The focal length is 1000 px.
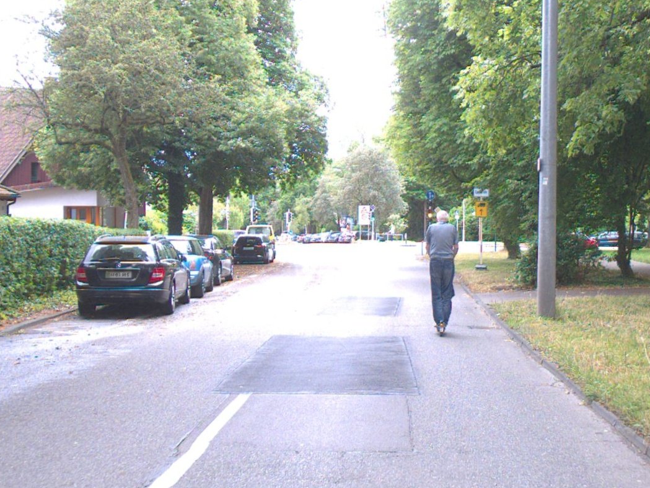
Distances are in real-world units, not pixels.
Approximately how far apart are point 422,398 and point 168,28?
86.1ft

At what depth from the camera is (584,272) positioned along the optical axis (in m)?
27.0

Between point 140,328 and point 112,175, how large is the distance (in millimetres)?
22716

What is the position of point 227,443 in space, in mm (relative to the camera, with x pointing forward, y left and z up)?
(7514, 715, -1403)

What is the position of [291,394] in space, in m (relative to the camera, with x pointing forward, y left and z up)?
(9.80, 0.32, -1.39)

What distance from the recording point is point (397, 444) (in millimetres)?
7433

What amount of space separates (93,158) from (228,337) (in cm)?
2492

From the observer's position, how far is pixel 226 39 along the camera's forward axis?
39538 mm

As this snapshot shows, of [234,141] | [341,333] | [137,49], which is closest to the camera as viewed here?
[341,333]

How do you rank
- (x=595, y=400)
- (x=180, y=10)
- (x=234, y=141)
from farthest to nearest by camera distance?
(x=180, y=10) → (x=234, y=141) → (x=595, y=400)

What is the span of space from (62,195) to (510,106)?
1229 inches

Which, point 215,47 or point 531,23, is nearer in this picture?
point 531,23

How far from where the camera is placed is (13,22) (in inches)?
1256

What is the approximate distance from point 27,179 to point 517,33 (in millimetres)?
39604

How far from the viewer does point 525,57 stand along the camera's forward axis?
878 inches

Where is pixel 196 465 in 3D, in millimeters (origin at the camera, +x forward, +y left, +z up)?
(6675, 836, -1383)

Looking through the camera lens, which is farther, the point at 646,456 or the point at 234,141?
the point at 234,141

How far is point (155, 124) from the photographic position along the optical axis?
3302cm

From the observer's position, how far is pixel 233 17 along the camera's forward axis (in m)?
41.8

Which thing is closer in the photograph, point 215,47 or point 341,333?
point 341,333

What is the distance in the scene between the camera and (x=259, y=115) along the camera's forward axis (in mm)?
37285

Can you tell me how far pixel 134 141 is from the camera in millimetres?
37391

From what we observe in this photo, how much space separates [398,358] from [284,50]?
119 ft
